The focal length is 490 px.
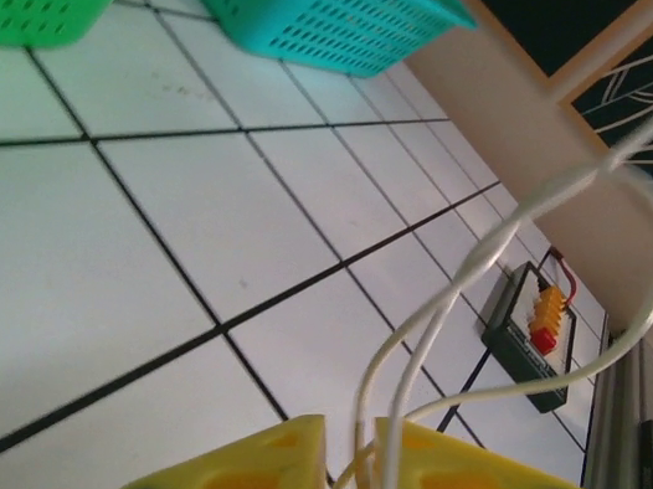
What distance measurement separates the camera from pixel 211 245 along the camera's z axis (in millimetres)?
222

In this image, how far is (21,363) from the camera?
144 mm

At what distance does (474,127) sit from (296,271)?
504mm

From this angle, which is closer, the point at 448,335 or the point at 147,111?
the point at 147,111

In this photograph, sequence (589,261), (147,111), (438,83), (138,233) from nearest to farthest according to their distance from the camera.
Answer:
(138,233) < (147,111) < (589,261) < (438,83)

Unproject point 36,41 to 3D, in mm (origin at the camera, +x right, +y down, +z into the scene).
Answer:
(-124, -87, 215)

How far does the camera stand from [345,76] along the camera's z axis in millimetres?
463

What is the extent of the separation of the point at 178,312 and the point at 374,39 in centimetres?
30.8

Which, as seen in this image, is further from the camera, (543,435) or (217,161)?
(543,435)

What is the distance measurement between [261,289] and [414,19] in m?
0.28

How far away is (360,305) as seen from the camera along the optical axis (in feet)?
0.88

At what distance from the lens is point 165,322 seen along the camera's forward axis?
7.21 inches

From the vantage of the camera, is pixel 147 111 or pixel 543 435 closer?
pixel 147 111

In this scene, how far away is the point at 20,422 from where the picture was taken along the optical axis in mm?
135

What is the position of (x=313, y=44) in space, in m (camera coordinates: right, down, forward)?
(-0.010, -0.151, 0.375)

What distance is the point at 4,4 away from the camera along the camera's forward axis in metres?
0.19

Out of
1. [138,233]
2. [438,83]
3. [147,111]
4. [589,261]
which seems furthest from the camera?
[438,83]

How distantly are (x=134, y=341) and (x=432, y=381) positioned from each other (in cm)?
16.4

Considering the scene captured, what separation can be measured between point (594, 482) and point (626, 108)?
453mm

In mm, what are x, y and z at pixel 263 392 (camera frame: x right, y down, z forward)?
(-25, 58, 192)

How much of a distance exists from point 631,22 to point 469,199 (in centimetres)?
30.3

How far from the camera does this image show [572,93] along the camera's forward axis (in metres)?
0.60

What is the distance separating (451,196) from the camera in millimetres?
459
